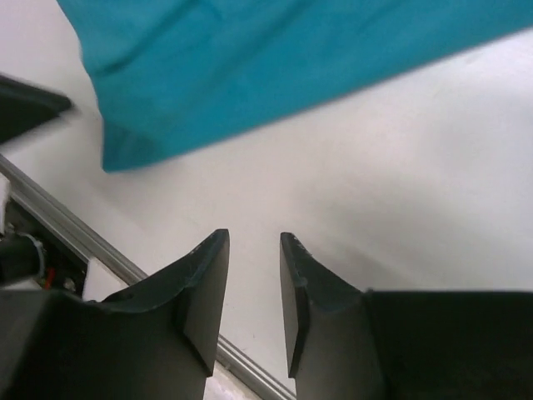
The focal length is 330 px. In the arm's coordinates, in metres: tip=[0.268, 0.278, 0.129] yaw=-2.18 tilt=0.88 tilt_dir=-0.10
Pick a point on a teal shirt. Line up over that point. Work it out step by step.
Teal shirt: at (275, 58)
Spot straight below the gripper: (337, 206)
Error right in the picture ≈ -0.053 m
Error up in the picture ≈ 0.115 m
Picture right, in the arm's axes = (cos(yaw), sin(yaw)) = (cos(-2.18), sin(-2.18)) = (-0.572, -0.820)
Picture up, in the arm's axes = (-sin(yaw), cos(yaw)) = (0.820, -0.572)
Move = error right × picture right + error up × picture up = -0.053 × (-0.572, -0.820) + 0.115 × (0.820, -0.572) = (0.125, -0.022) m
Target = tip + move = (0.268, 0.278) + (0.125, -0.022) = (0.393, 0.256) m
Distance to move = √(0.125² + (-0.022)²) = 0.127 m
Lined up before the move (within 0.02 m)? 0.127 ≥ 0.02, so no
